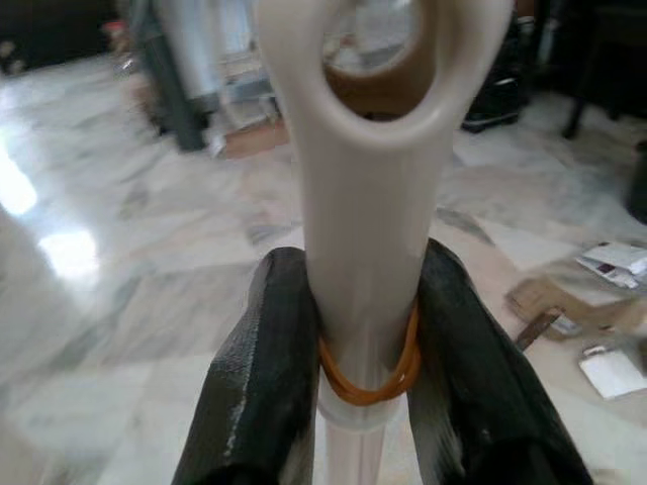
### delta depth the point at <548, 309> vs the point at <474, 21>? Reply in plain English.
Along the viewing axis, the point at <548, 309> lies beyond the point at <474, 21> by 88.6 centimeters.

### delta depth the point at <49, 364> vs the point at <418, 289>? Reply in plain English.
Along the viewing axis, the point at <49, 364> lies beyond the point at <418, 289> by 90.8 centimeters.

### delta depth the point at <544, 310> vs the point at <388, 297>? Reply in plain English.
Along the viewing axis, the point at <544, 310> lies beyond the point at <388, 297> by 89.0 centimeters.

### Checking: how far is the point at <49, 364> from the point at <544, 310>? Reply in plain English.
Measured point to point, the point at <49, 364> and the point at <544, 310> are 117.7 centimeters apart.

### Compute the norm of the vector from the point at <548, 309> to the point at <418, 289>. Reply in plain English.
The real-world distance between the point at <548, 309> and the point at <418, 289> is approximately 102.6 centimeters.

### What depth would a depth sensor at the camera report for the point at <305, 69>? Reply in plain English.
In this image, the depth of the point at <305, 69> is roughly 7.6 centimeters.

